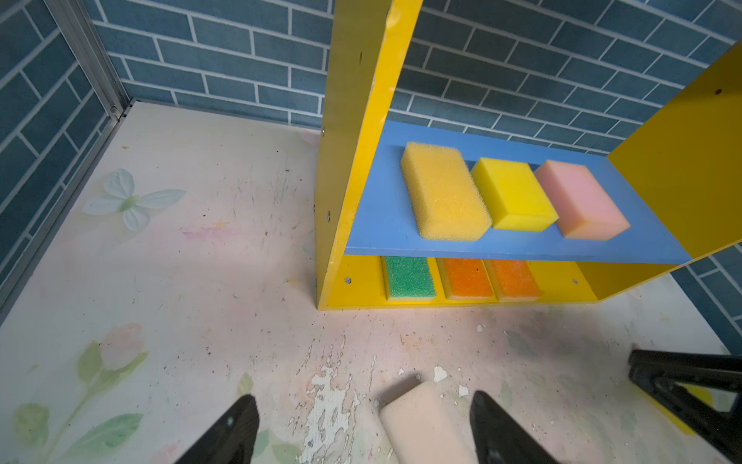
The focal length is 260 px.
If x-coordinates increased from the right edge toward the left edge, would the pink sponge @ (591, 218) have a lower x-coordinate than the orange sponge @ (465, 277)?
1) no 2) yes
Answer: 2
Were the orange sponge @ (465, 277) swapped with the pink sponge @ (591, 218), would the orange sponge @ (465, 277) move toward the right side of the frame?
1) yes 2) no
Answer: 1
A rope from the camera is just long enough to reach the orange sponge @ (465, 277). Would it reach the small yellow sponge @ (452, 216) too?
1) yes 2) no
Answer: 1
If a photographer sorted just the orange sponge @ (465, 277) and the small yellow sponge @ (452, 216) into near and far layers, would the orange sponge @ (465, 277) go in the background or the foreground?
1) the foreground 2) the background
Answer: 2
